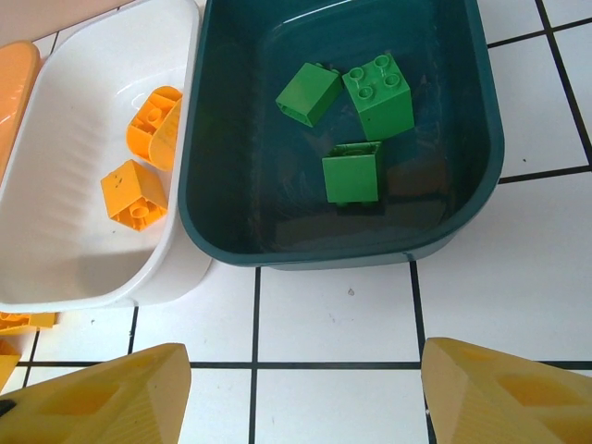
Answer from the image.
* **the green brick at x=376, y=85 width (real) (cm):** 3
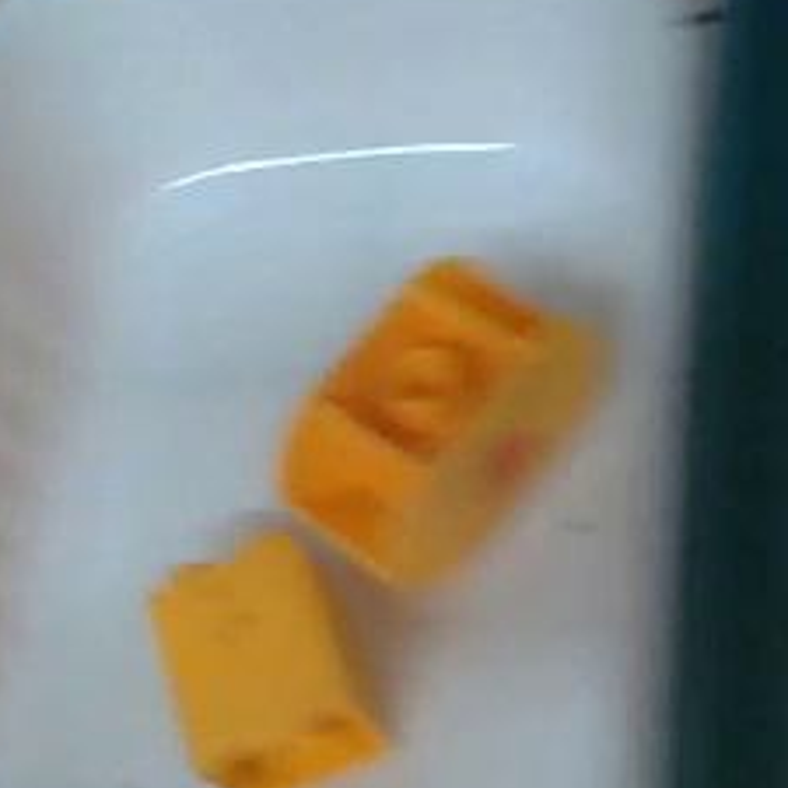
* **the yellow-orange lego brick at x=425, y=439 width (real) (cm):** 6
